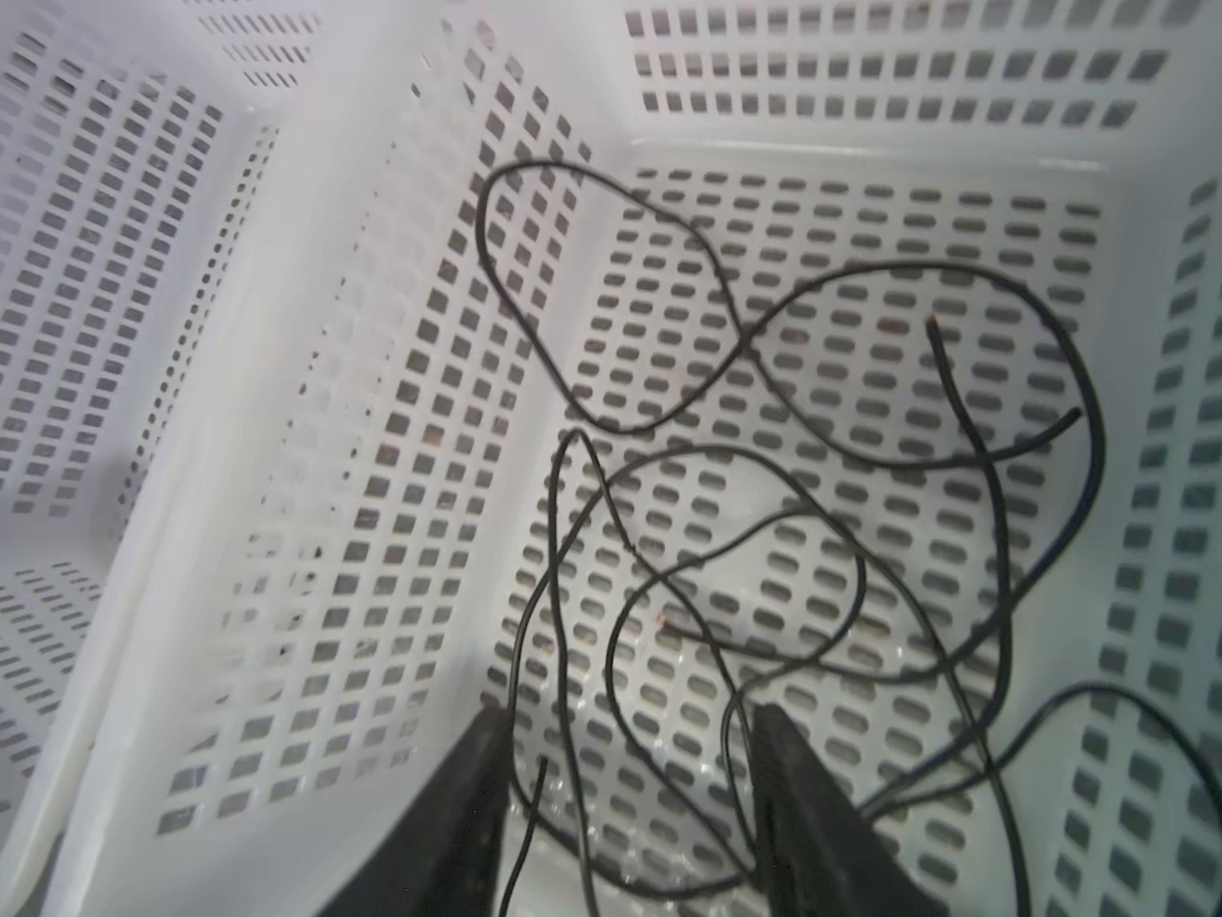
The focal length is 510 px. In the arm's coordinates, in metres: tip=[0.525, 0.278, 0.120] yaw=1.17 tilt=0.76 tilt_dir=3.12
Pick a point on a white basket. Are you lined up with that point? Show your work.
White basket: pixel (1113, 144)
Where the gripper would land, going straight down: (712, 654)
Offset right in the image ≈ 0.133 m
Offset up in the image ≈ 0.147 m
Image right, in the arm's axes = (cos(yaw), sin(yaw)) = (cos(1.17), sin(1.17)) = (0.390, 0.921)
Image up, in the arm's axes = (-sin(yaw), cos(yaw)) = (-0.921, 0.390)
Move = offset right × image right + offset up × image up = 0.133 × (0.390, 0.921) + 0.147 × (-0.921, 0.390) = (-0.084, 0.180) m
Goal = tip + move = (0.525, 0.278) + (-0.084, 0.180) = (0.441, 0.458) m
Distance to move = √((-0.084)² + 0.180²) = 0.199 m
Lined up (within 0.02 m)? 0.199 ≥ 0.02, so no
